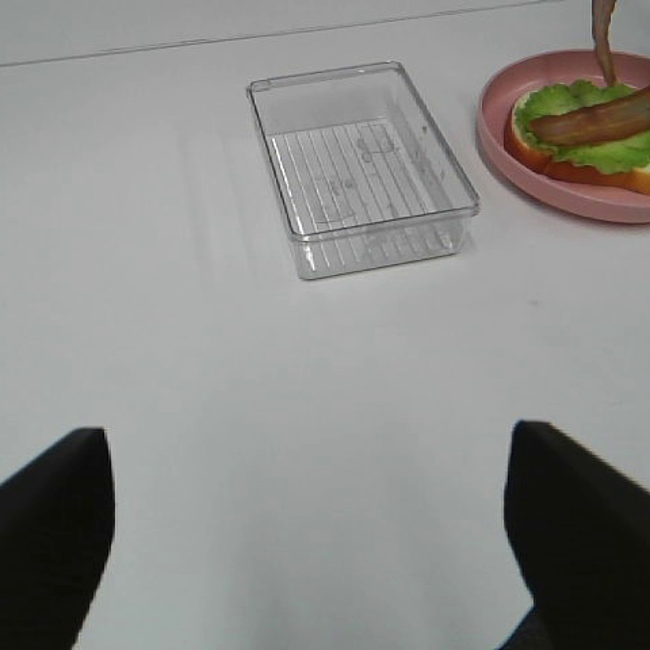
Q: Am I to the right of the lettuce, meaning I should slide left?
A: no
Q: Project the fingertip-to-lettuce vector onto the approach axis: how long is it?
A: 34.5 cm
